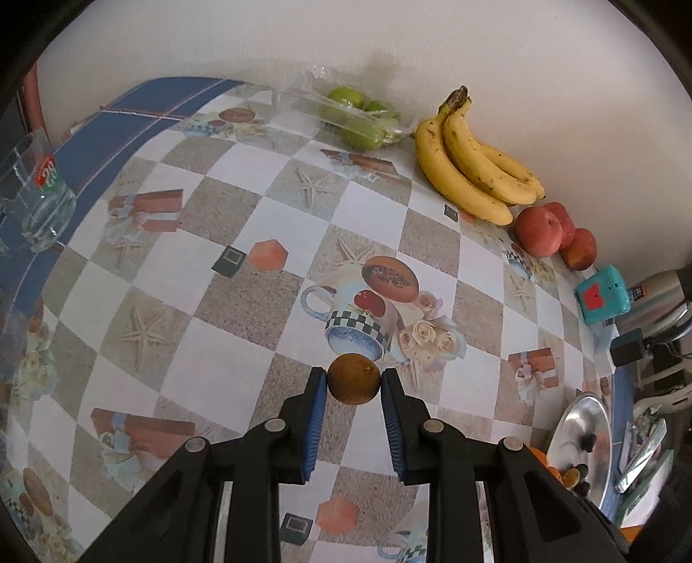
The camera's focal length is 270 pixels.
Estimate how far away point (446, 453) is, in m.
0.062
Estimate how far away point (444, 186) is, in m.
0.282
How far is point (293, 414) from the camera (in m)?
0.084
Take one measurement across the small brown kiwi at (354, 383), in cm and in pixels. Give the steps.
Actual size ≈ 2.5 cm
Edges: (354, 353), (354, 405)
Apparent size = 405 − 353 = 52 px
